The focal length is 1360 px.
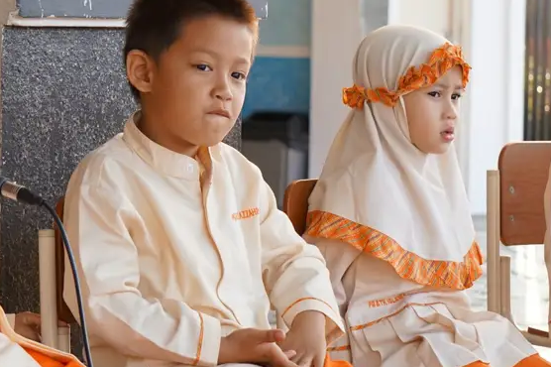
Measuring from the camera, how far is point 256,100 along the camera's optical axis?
4.93 m

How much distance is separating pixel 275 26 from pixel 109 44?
2.54 metres

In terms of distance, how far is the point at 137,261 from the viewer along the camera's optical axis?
6.54ft

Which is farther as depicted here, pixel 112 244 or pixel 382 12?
pixel 382 12

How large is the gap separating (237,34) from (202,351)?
496 mm

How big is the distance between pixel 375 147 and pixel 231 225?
0.36 meters

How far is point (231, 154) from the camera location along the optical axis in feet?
7.18

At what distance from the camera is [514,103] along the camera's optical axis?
791 cm

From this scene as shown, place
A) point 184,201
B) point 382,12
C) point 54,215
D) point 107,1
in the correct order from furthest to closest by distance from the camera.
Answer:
point 382,12
point 107,1
point 184,201
point 54,215

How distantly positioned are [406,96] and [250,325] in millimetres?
523

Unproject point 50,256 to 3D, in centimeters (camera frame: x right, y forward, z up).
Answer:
(-33, 198, -11)

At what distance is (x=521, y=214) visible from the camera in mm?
2597

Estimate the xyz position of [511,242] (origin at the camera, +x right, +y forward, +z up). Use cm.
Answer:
(45, 261, -11)

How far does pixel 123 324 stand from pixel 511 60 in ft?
20.4

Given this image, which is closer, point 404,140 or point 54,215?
point 54,215

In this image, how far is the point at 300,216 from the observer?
7.75 ft

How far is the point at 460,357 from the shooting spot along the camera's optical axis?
2176mm

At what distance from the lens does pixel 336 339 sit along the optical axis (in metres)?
2.25

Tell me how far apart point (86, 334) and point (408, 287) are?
72cm

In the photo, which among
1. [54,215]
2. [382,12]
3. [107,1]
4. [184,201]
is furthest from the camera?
[382,12]

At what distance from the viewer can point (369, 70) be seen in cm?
241

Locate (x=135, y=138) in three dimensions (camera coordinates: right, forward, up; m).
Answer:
(-0.22, 2.08, 0.07)

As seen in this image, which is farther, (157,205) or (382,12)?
(382,12)
